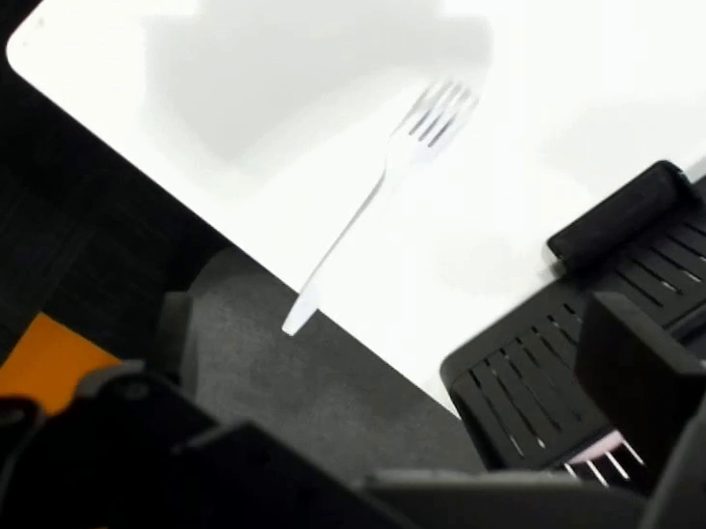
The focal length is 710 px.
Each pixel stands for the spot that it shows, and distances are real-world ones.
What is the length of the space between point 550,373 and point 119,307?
81.7 centimetres

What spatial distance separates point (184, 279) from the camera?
105.0 cm

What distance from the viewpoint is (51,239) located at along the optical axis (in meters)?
0.99

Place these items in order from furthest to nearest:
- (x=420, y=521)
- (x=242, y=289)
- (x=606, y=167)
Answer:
1. (x=242, y=289)
2. (x=606, y=167)
3. (x=420, y=521)

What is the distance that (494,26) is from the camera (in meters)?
0.36

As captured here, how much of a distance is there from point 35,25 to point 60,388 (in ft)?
2.80

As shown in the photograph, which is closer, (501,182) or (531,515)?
(531,515)

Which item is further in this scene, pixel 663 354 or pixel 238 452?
pixel 663 354

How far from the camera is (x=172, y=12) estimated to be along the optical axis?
0.33 m

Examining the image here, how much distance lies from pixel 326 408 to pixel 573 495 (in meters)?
0.60

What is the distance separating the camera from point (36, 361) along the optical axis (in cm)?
103.5

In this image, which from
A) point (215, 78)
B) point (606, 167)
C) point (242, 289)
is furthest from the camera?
point (242, 289)

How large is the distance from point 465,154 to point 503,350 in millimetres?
106

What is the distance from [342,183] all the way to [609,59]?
147mm

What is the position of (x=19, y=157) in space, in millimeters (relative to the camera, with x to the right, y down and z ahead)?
(-470, -151, 945)

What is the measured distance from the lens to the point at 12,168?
94.7 centimetres

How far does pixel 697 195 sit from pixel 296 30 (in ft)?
0.73

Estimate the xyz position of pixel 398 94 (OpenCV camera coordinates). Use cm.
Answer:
(2.2, -8.7, 36.4)

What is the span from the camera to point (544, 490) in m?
0.10

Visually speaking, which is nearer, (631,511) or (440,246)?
(631,511)

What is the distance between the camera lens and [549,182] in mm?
395

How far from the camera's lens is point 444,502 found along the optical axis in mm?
96

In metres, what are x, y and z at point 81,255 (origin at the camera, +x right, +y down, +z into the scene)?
(-0.402, -0.013, 1.007)
